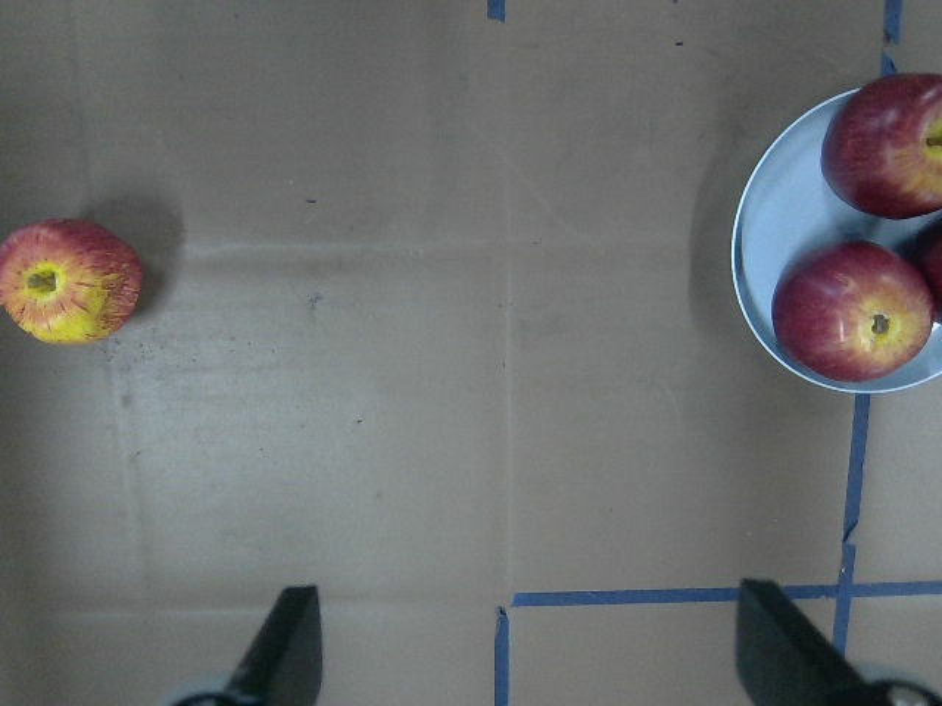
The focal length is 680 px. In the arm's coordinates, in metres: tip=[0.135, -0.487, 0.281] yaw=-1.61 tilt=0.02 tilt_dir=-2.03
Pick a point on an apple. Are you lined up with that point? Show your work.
Apple: pixel (69, 275)
Spot straight below the gripper: (487, 394)
Gap right in the image ≈ -0.223 m
Gap up in the image ≈ 0.082 m
Image right, in the arm's axes = (cos(yaw), sin(yaw)) = (cos(-1.61), sin(-1.61)) = (-0.039, -0.999)
Image up, in the arm's axes = (-sin(yaw), cos(yaw)) = (0.999, -0.039)
Move = gap right × image right + gap up × image up = -0.223 × (-0.039, -0.999) + 0.082 × (0.999, -0.039) = (0.091, 0.220) m
Goal = tip + move = (0.135, -0.487) + (0.091, 0.220) = (0.226, -0.267) m
Distance to move = √(0.091² + 0.220²) = 0.238 m
Lined up (within 0.02 m)? 0.238 ≥ 0.02, so no
